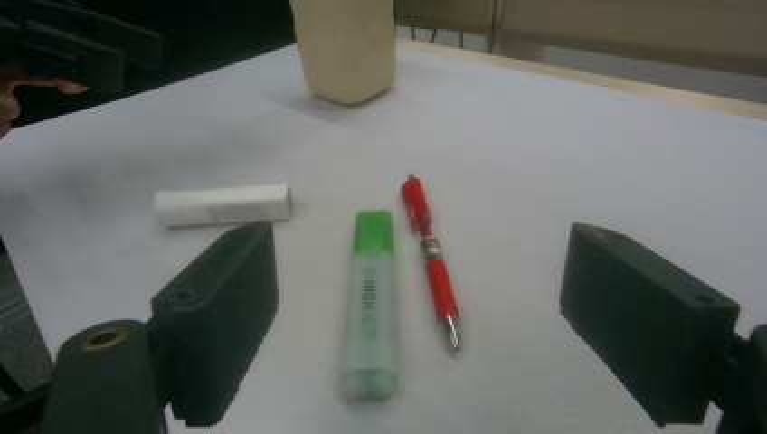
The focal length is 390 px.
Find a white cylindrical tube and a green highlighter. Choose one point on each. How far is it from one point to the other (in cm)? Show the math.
White cylindrical tube: at (257, 203), depth ≈ 26.5 cm
Green highlighter: at (368, 378), depth ≈ 16.6 cm
Gap in the image plane ≈ 11.0 cm
Depth gap = 26.5 − 16.6 = 9.9 cm
Straight-line distance = √(gap in the image plane² + depth gap²) = √(11.0² + 9.9²) = 14.8 cm
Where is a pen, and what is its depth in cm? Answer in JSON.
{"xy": [418, 216], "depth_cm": 25.6}
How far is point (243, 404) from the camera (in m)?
0.174
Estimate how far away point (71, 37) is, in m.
0.207
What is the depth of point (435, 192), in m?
0.290
